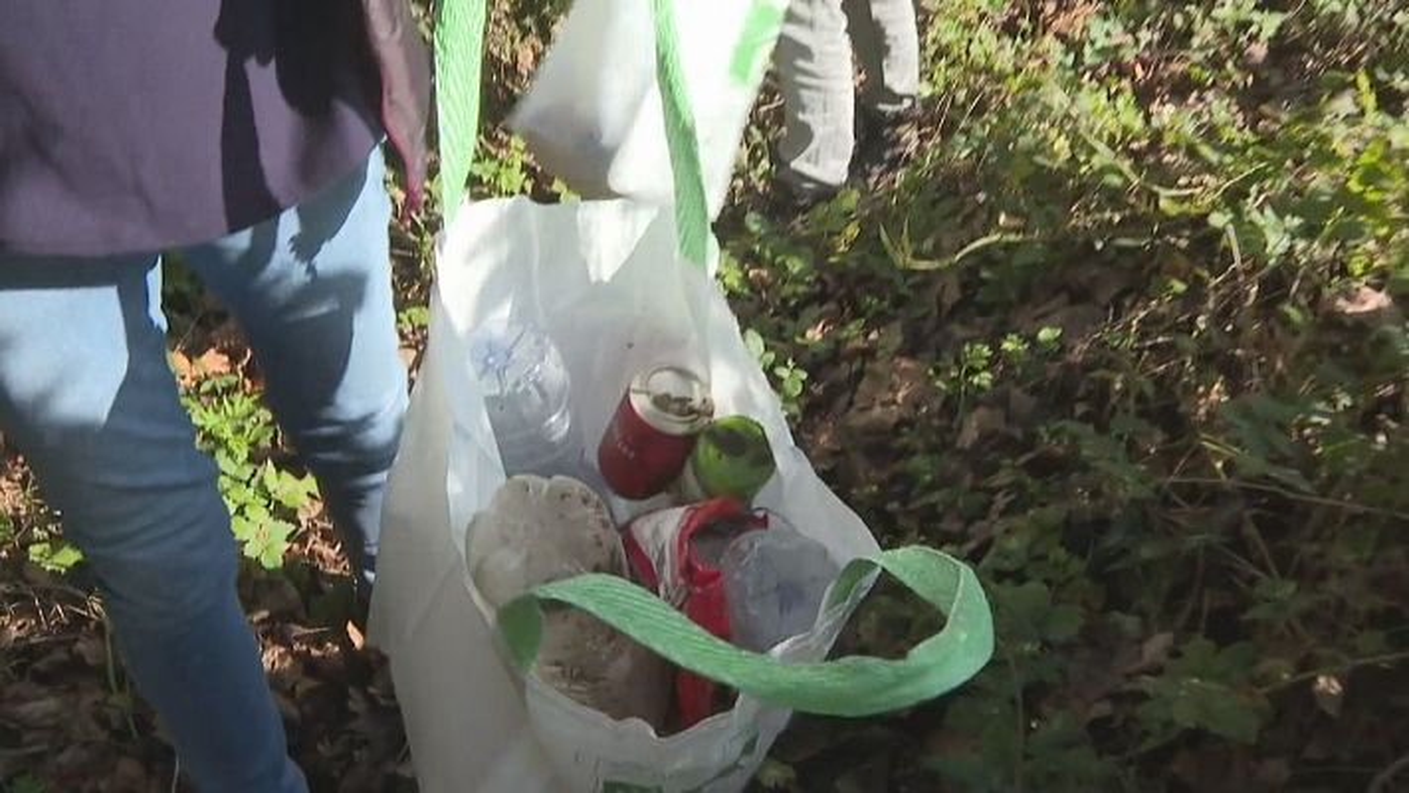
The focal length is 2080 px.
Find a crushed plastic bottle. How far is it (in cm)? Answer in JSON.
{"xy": [555, 554], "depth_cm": 149.1}
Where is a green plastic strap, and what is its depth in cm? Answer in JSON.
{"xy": [775, 675], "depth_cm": 125.4}
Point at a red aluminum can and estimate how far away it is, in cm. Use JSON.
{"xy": [654, 431], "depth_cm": 158.0}
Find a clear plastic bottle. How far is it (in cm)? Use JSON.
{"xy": [526, 399], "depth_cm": 161.4}
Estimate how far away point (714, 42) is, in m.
1.84
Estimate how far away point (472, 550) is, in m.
1.47
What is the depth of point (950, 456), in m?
2.03
